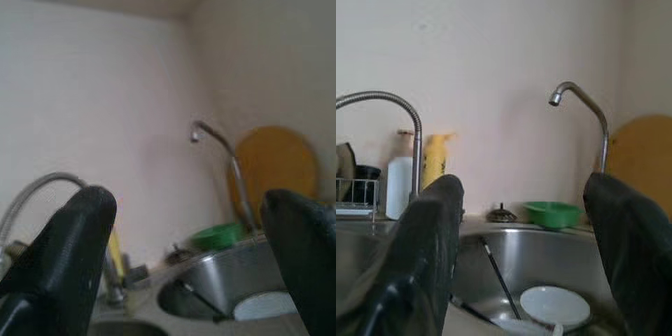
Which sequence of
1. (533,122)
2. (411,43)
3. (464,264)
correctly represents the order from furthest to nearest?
(533,122)
(411,43)
(464,264)

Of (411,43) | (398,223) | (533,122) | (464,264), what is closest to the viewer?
(398,223)

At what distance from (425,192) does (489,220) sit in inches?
23.78

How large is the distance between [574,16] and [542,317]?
2.572 ft

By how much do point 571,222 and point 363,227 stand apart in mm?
442

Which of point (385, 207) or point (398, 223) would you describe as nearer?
point (398, 223)

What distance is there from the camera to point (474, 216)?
0.71 meters

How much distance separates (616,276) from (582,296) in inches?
22.59

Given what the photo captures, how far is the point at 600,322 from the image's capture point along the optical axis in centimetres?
52.9

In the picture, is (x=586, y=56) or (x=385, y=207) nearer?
(x=385, y=207)

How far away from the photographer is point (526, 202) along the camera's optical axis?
755 mm

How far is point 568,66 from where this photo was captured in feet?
2.66

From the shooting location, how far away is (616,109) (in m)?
0.83

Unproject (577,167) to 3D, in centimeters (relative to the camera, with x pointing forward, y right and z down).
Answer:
(80.1, 20.5, -0.1)

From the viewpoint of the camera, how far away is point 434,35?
664mm

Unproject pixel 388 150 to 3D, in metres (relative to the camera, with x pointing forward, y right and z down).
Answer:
(0.632, -0.257, -0.040)

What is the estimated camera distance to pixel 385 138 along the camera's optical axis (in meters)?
0.63

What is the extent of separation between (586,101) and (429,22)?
412mm

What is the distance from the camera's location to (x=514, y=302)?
0.56 metres

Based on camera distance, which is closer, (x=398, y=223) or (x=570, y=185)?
(x=398, y=223)

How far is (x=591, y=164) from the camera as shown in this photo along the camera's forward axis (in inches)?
32.07

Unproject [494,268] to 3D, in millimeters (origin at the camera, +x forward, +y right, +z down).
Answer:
(571, -19, 202)

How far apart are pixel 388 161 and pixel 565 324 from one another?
0.48 meters
